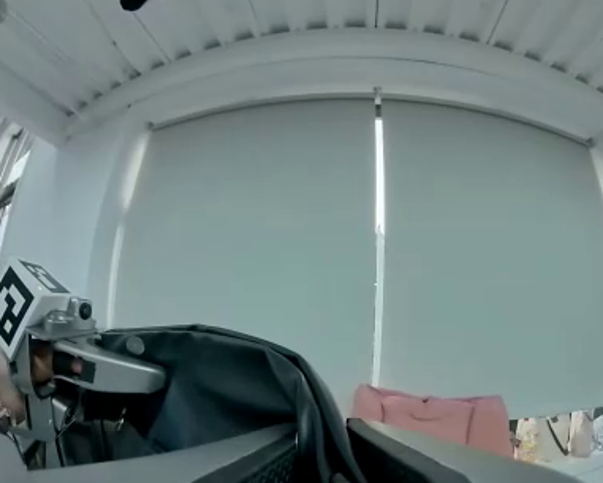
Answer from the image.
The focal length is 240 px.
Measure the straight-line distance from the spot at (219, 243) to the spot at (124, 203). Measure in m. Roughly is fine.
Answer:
0.9 metres
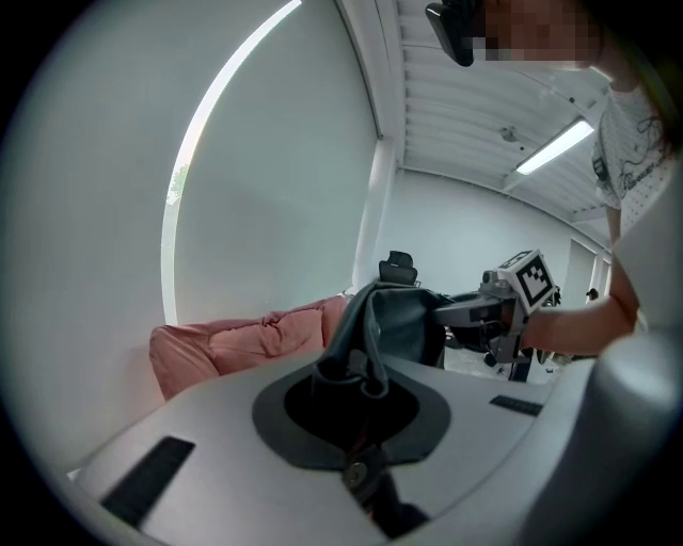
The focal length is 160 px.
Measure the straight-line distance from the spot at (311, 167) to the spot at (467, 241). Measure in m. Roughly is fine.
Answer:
2.8 metres
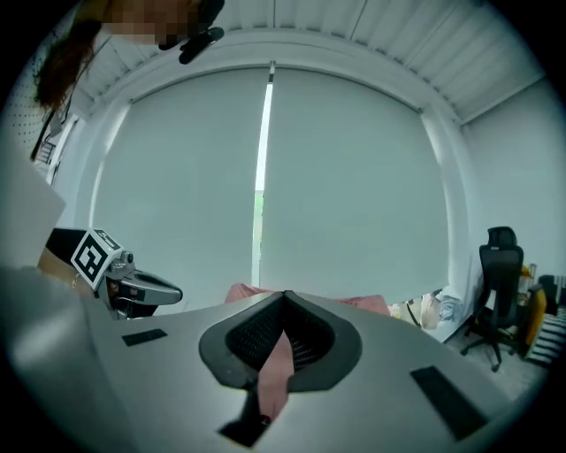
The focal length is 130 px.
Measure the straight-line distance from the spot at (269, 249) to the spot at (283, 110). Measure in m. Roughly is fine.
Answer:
0.9 metres
